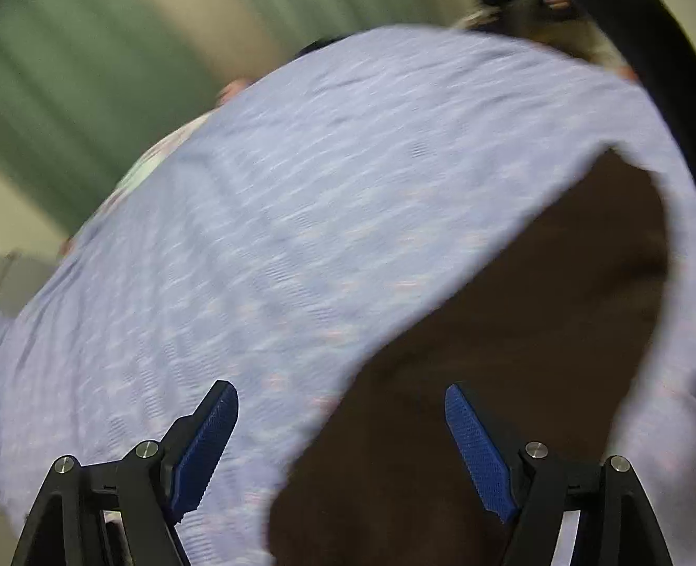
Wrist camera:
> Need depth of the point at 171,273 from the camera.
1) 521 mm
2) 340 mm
1) 521 mm
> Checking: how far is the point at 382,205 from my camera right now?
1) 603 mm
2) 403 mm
2) 403 mm
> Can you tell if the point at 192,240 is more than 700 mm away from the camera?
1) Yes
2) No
2) No
